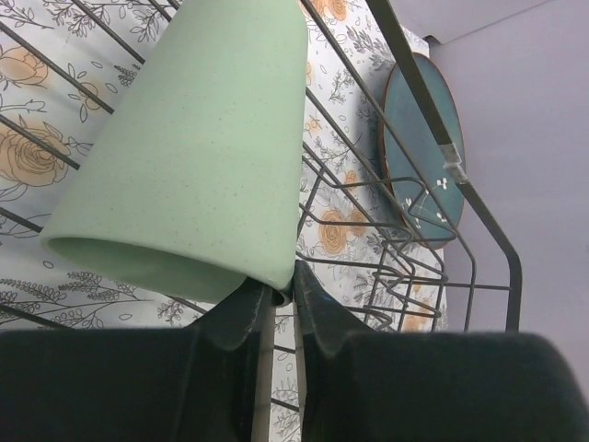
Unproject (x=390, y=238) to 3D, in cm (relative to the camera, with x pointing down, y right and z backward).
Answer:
(1.5, 10.9, -38.2)

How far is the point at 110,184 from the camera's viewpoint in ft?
0.32

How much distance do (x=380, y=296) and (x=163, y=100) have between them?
307mm

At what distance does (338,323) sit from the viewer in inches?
3.17

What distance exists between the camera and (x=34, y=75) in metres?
0.16

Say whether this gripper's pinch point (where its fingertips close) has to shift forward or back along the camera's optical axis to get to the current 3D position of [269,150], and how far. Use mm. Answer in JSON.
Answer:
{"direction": "back", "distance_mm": 30}

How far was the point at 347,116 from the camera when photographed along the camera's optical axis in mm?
337

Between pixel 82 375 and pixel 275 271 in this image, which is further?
pixel 275 271

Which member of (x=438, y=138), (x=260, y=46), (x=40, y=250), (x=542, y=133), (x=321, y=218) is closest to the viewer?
(x=260, y=46)

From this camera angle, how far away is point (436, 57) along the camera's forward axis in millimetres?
529

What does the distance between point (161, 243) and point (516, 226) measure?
0.51 meters

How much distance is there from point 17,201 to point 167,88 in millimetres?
93

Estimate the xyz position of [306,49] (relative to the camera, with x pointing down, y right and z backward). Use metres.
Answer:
(-0.084, 0.009, -0.172)

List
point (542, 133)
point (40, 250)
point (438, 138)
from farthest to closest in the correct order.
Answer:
point (542, 133)
point (438, 138)
point (40, 250)

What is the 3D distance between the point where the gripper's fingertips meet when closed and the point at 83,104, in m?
0.13

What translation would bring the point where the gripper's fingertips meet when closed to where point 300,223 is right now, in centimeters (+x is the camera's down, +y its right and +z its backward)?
(-1.9, 1.2, -13.1)

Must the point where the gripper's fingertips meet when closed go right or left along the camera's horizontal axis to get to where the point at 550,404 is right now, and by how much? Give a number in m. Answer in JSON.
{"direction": "right", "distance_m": 0.023}

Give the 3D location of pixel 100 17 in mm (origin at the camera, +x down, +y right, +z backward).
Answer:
(-105, -95, -181)

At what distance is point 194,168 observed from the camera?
102mm

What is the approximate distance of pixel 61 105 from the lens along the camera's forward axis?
0.17 meters

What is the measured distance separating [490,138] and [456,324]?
26.3 centimetres

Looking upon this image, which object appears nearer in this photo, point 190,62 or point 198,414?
point 198,414

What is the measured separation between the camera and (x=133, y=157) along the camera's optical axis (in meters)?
0.10

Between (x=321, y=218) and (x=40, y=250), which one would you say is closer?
(x=40, y=250)

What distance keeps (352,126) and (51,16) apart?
0.804 feet

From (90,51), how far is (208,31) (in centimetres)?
8.4

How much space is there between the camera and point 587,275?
1.395 ft
